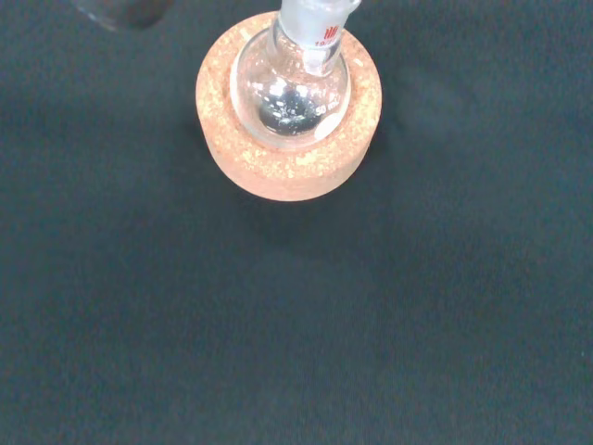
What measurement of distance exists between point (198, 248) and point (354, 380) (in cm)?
8.8

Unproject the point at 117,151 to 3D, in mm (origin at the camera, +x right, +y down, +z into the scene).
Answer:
(-83, -33, 258)

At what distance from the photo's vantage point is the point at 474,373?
0.792 ft

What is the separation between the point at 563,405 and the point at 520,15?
0.19m

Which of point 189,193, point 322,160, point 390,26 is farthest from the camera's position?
point 390,26

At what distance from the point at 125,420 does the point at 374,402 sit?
10.2 cm

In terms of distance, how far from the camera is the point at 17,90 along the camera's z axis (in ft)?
0.86

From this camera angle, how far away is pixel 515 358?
244 millimetres

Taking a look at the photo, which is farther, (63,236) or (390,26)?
(390,26)

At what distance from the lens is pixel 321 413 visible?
0.770ft

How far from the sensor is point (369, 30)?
0.918 ft

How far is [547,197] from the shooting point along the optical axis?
26.2 centimetres

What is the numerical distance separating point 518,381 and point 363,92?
5.47 inches

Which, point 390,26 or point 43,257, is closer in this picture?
point 43,257

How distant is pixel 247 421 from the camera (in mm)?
233

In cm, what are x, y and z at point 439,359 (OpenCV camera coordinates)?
(6.0, 5.8, 24.2)

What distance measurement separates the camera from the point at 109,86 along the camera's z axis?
0.873 feet

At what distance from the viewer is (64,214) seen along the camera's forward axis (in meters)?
0.25

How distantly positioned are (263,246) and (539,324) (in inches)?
4.92

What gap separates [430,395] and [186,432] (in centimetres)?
10.1

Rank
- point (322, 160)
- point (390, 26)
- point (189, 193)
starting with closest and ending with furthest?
1. point (322, 160)
2. point (189, 193)
3. point (390, 26)

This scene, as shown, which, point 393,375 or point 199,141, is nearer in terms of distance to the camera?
point 393,375

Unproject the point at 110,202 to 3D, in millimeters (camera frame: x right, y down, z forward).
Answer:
(-84, -9, 252)
